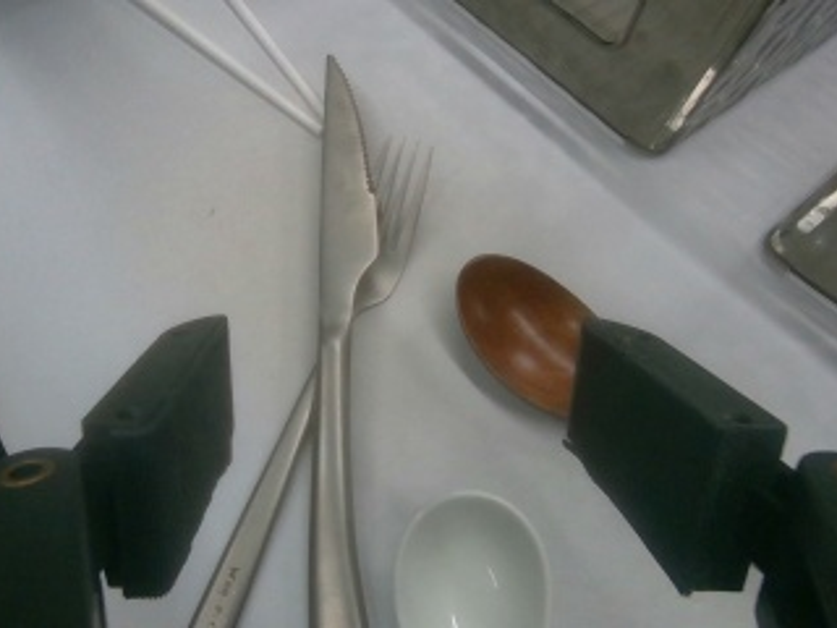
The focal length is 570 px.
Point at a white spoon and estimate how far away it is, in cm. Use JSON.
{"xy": [472, 561], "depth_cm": 15.8}
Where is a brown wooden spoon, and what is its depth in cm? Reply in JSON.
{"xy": [513, 325], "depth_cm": 18.3}
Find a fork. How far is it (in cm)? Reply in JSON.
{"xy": [396, 208], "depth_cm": 22.3}
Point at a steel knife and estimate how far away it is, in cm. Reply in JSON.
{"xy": [343, 247], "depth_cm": 20.0}
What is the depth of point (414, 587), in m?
0.156
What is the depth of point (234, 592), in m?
0.166
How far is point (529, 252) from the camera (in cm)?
21.7
